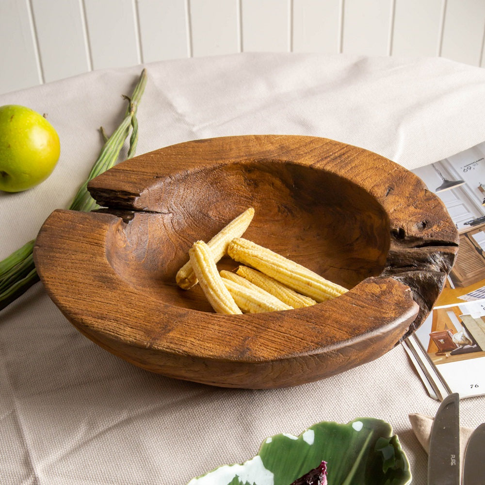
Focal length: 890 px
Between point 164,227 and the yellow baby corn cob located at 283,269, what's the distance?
roughly 14 cm

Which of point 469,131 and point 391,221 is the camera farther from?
point 469,131

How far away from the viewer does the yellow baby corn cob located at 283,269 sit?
roughly 76 cm

